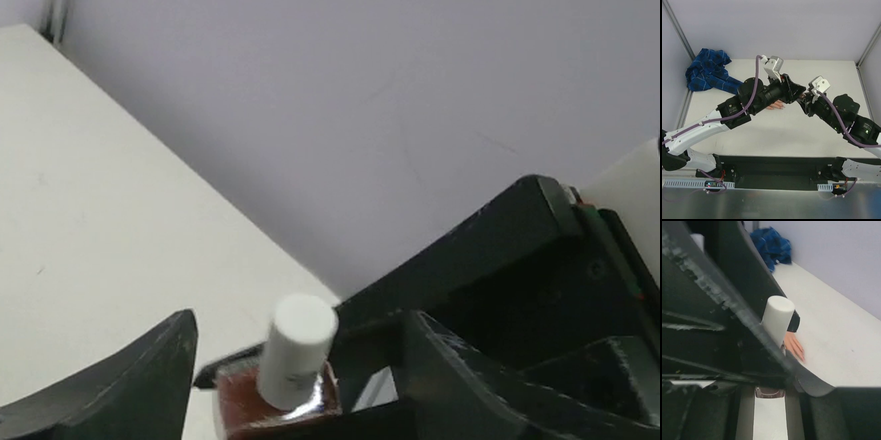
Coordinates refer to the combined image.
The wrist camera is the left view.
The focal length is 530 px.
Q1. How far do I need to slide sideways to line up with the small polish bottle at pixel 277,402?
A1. Left by 0.7 centimeters

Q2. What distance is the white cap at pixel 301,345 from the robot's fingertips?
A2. 2.5 centimeters

